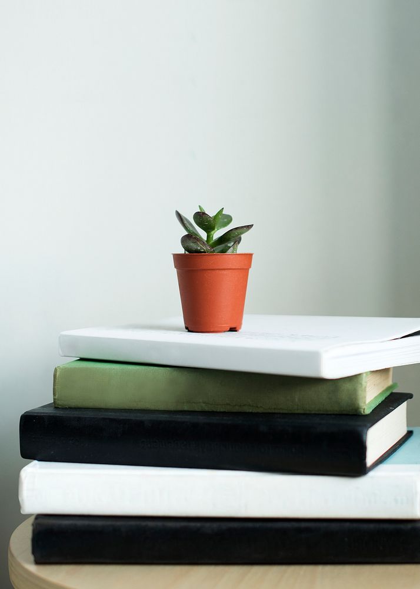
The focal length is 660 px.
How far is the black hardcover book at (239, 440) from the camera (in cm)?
59.2
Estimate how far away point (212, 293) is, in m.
0.69
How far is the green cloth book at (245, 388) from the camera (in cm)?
61.6
